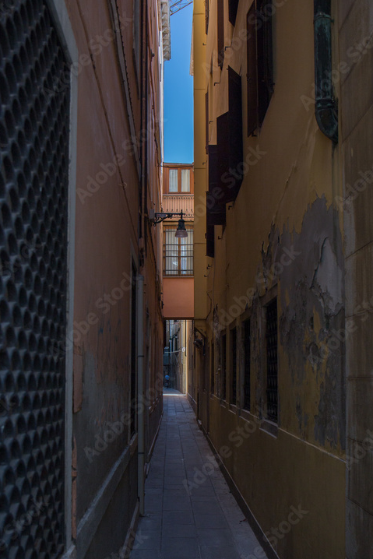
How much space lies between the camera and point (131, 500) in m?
5.57

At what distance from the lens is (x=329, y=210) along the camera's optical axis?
11.3 feet

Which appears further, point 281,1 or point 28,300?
point 281,1

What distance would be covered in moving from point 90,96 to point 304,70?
1.92 meters

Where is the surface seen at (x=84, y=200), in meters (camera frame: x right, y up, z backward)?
(-0.52, 0.40, -2.75)

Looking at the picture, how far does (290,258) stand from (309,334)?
2.78ft

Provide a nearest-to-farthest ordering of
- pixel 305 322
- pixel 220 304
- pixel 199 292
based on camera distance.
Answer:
pixel 305 322 < pixel 220 304 < pixel 199 292

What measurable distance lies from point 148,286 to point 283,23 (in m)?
5.87

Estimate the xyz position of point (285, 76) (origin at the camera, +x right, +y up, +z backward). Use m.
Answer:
(0.85, 1.75, -4.86)

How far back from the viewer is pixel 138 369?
637 centimetres

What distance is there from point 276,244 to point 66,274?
3191mm

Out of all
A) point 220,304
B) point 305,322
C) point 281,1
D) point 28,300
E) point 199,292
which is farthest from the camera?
point 199,292

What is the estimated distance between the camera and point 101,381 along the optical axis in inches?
132

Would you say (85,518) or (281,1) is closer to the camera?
(85,518)

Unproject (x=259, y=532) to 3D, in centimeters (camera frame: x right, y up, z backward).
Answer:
(77, -266, -551)

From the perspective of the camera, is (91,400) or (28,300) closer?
(28,300)

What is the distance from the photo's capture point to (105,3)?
3.64 metres

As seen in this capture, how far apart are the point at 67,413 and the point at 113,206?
221 centimetres

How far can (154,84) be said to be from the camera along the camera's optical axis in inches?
542

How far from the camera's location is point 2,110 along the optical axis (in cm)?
148

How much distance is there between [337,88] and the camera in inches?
132

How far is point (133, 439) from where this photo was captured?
580cm

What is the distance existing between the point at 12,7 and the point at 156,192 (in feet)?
52.2
